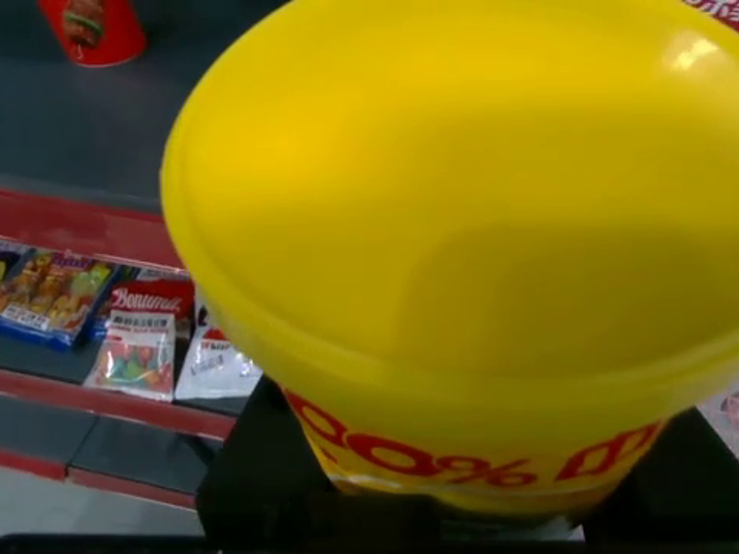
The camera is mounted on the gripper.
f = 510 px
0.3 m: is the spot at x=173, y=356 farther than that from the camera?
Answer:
Yes.
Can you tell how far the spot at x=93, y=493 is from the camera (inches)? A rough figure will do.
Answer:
43 in.
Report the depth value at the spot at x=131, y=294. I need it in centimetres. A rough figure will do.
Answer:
77 cm.
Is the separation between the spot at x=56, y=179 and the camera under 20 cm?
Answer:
No.
